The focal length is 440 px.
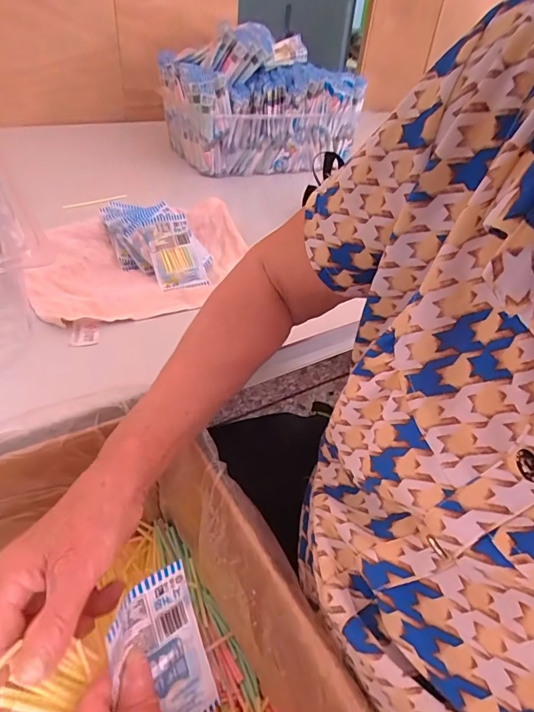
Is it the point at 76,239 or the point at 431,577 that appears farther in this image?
the point at 76,239

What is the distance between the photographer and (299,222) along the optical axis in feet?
1.162

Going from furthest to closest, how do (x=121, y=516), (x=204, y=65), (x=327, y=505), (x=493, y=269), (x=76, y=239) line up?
(x=204, y=65), (x=76, y=239), (x=327, y=505), (x=121, y=516), (x=493, y=269)

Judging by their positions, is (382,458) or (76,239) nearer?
(382,458)

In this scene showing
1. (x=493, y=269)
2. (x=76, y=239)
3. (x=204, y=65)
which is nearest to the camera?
(x=493, y=269)

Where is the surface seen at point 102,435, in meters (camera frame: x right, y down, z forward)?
(-0.140, 0.067, 0.373)

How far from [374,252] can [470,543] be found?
0.576ft

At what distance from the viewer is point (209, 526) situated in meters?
0.339

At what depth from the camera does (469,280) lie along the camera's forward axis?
0.719 feet

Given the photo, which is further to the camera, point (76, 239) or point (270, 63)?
point (270, 63)

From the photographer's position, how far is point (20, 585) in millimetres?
249

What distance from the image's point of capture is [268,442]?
1.799 feet

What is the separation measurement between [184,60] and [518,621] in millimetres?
1071

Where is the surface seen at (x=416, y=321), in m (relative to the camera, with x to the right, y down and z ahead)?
(0.080, -0.018, 0.235)

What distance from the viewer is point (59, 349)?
1.548 feet

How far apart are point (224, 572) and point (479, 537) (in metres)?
0.187

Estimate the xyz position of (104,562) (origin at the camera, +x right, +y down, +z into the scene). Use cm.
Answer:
(-9.7, 12.3, 26.2)

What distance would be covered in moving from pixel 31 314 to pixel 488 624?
510 mm

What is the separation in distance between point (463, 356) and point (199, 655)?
9.71 inches

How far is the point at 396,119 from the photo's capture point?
0.257m

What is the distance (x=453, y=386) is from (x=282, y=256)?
17.8cm

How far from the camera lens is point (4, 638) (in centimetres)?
24.3

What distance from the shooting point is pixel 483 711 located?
204mm
